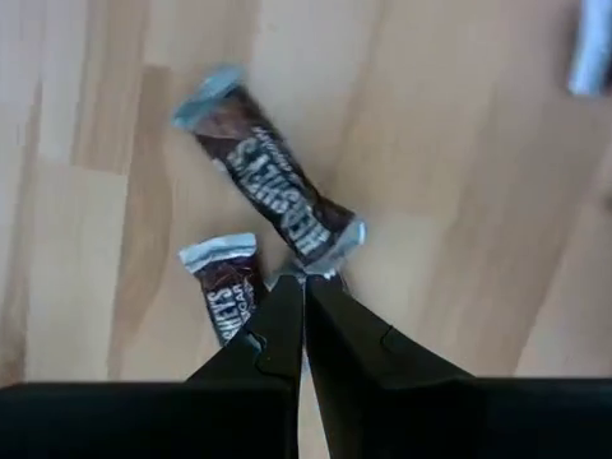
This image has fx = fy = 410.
### what is the distance from camera to the spot at pixel (22, 218) minus the distance to the spot at pixel (599, 112)
Reply in plain English.
Behind the spot at pixel (599, 112), at a greater camera distance, sits the spot at pixel (22, 218), by 3.0cm.

### Estimate the distance between the camera and the spot at pixel (413, 116). Reply in plain English.
Judging by eye, the spot at pixel (413, 116) is 16.0cm from the camera.

### Camera-to-spot at pixel (124, 147) range? Reply in plain English.
Relative to the camera, the spot at pixel (124, 147) sits at a depth of 17.2cm.

### camera to the spot at pixel (198, 230) distance pls
Reply in plain English.
From the lens, the spot at pixel (198, 230) is about 17.8cm away.

### Measure how far the spot at pixel (22, 218) and the spot at pixel (124, 147) are from each other. Reply in plain English.
Measured in 3D, the distance from the spot at pixel (22, 218) to the spot at pixel (124, 147) is 6.4cm.

### what is distance of the spot at pixel (102, 213) to the camera
Reply in plain English.
The distance from the camera to the spot at pixel (102, 213) comes out to 18.0cm.

### Can you measure the spot at pixel (198, 230) to the spot at pixel (550, 223)? Reply in plain English.
Taking depth into account, the spot at pixel (198, 230) and the spot at pixel (550, 223) are 13.9cm apart.

### If you measured straight from the spot at pixel (102, 213) to the spot at pixel (599, 112) with a ruler, what would you get? Reply in plain English.
As the crow flies, the spot at pixel (102, 213) to the spot at pixel (599, 112) is 19.9cm.

